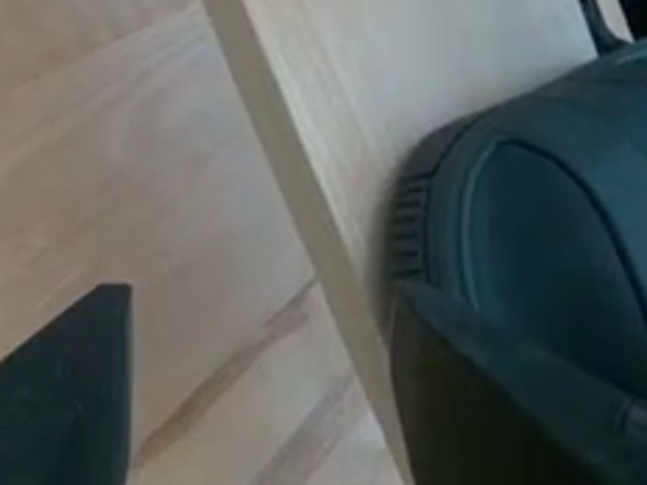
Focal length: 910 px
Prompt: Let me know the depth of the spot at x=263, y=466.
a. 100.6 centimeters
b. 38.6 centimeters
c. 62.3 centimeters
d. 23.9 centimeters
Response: b. 38.6 centimeters

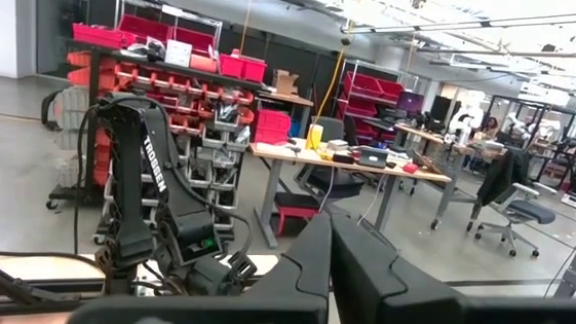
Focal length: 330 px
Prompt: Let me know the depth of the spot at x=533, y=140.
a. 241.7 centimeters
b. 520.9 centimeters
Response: b. 520.9 centimeters

